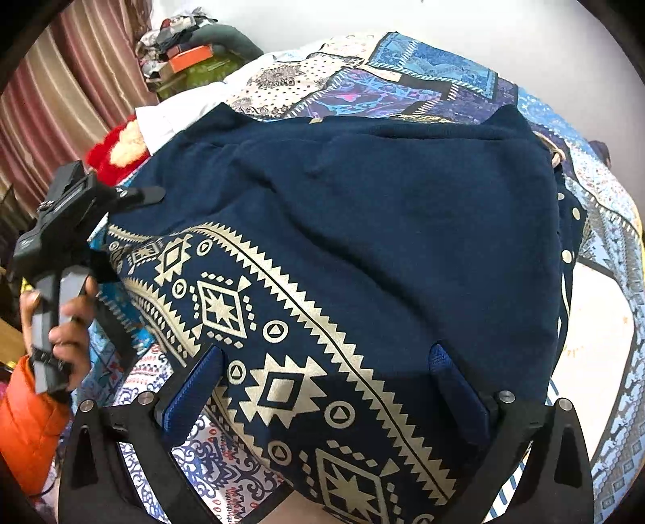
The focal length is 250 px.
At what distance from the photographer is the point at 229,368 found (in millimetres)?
108

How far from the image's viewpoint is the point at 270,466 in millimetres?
90

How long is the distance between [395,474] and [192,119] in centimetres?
61.5

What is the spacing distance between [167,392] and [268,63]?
0.714 meters

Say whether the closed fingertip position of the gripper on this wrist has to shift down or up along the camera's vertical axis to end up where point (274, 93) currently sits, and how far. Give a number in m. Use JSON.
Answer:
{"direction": "up", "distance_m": 0.360}

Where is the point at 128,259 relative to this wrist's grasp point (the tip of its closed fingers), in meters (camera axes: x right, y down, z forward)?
(-0.158, -0.046, 0.023)

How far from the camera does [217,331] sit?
0.117 metres

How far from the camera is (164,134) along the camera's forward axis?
39.4 cm

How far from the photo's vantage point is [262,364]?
0.107 m

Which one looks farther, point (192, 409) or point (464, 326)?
point (464, 326)

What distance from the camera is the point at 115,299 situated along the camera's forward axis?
0.729ft

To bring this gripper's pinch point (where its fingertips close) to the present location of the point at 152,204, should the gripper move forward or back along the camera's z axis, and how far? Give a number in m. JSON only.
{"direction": "forward", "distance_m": 0.044}

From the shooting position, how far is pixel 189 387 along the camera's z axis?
0.073m

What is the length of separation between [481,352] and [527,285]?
4.4cm

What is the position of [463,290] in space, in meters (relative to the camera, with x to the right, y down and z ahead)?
(0.068, 0.009, 0.107)

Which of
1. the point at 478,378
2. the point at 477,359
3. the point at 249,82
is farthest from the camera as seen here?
the point at 249,82

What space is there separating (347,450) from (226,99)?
62.6cm

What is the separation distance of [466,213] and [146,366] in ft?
0.843

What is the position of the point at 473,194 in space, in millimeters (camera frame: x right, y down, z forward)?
(82, -43, 114)

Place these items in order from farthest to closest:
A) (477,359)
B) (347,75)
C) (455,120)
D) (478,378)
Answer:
1. (347,75)
2. (455,120)
3. (477,359)
4. (478,378)

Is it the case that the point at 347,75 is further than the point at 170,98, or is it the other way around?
the point at 170,98

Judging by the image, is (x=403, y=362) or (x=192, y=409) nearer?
(x=192, y=409)

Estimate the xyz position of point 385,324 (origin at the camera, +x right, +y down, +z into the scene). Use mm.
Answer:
(28, 24, 110)

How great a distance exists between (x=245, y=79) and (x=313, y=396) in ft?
2.207

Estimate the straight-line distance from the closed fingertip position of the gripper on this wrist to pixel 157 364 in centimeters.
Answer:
14.7

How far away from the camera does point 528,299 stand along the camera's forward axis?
9.4 centimetres

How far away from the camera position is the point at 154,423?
0.169 feet
